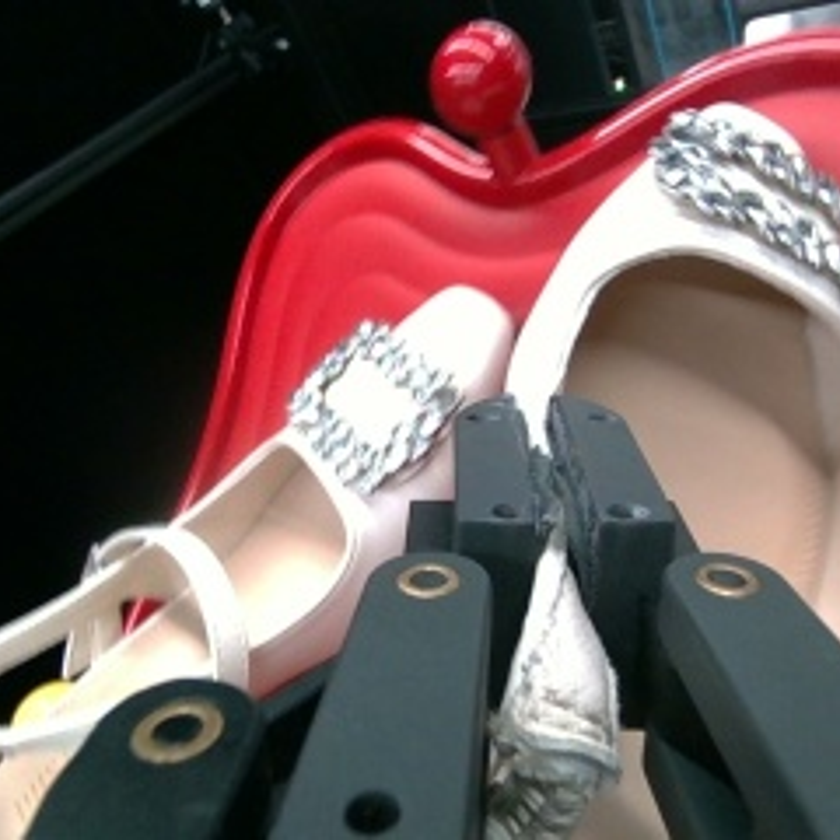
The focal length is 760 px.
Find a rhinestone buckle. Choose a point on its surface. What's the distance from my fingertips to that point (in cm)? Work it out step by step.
Where the fingertips would meet: at (530, 463), depth: about 11.2 cm
Rhinestone buckle: at (365, 449), depth: about 21.0 cm
Ahead = object depth - fingertip depth = 21.0 - 11.2 = 9.8 cm
Right of the fingertips: about -3.8 cm
Down from the fingertips: about 0.2 cm
Total distance = sqrt(ahead^2 + right^2 + down^2) = sqrt(9.8^2 + (-3.8)^2 + 0.2^2) = 10.5 cm
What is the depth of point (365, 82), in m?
1.308
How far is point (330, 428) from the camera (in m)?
0.220
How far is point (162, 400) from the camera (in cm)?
123.3
